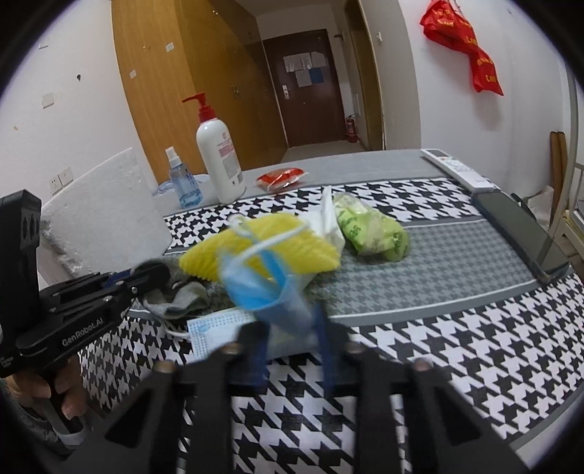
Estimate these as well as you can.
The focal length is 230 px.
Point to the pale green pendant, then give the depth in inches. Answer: Pale green pendant not visible
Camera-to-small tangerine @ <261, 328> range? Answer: Not visible
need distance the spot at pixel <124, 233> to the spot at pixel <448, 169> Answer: Approx. 19.3 in
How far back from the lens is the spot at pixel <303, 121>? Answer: Approx. 130.8 in
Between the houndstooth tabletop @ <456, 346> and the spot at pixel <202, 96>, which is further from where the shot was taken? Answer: The spot at pixel <202, 96>
